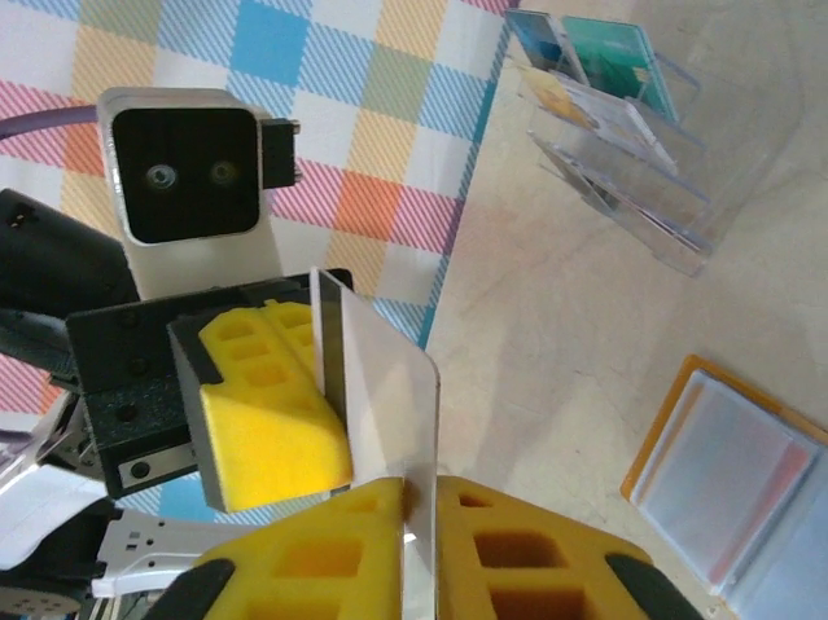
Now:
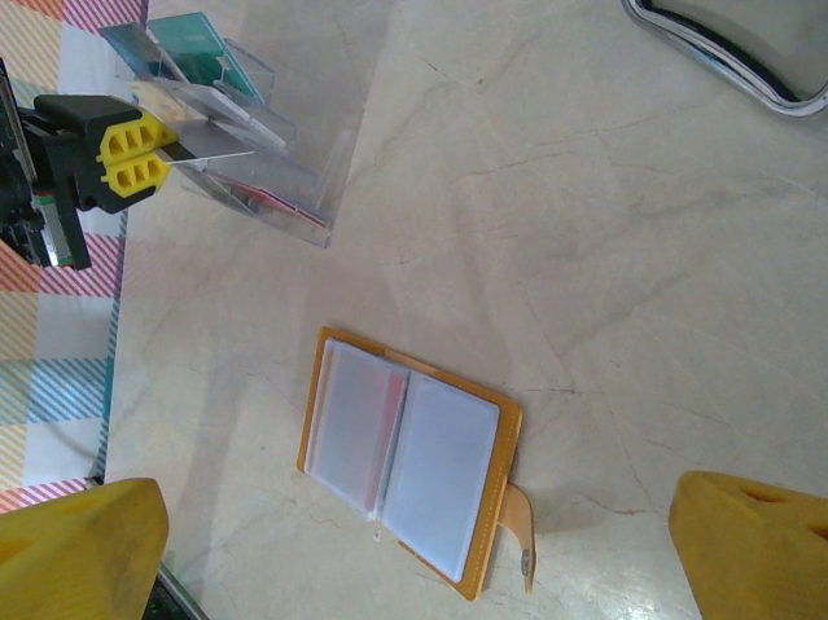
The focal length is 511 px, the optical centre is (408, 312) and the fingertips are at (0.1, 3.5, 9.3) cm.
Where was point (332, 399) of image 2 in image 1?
[688, 438]
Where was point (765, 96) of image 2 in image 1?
out of view
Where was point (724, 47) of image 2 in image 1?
out of view
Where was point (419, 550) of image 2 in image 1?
out of view
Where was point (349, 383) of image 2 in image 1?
[719, 430]
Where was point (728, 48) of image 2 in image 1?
out of view
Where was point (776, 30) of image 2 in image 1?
out of view
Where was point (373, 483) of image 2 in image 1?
[729, 555]
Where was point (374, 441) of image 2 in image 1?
[744, 511]
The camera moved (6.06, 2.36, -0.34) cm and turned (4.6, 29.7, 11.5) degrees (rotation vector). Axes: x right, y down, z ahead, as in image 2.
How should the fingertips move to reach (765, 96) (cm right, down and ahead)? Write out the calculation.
Same point in image 1: out of view, so can't triangulate
Depth by eye ~ 17.7 cm
Right of the camera ~ 12.5 cm
Down from the camera ~ -7.6 cm
Offset = (right, down, depth) - fingertips = (12.5, -7.6, 17.7) - (0.1, 3.5, 9.3) = (12.4, -11.1, 8.4) cm
Would the fingertips close on that exact spot? no
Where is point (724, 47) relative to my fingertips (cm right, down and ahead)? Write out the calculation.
Same point in image 1: out of view, so can't triangulate
Depth by eye ~ 18.5 cm
Right of the camera ~ 11.6 cm
Down from the camera ~ -9.7 cm
Offset = (right, down, depth) - fingertips = (11.6, -9.7, 18.5) - (0.1, 3.5, 9.3) = (11.5, -13.2, 9.2) cm
Would the fingertips close on that exact spot? no
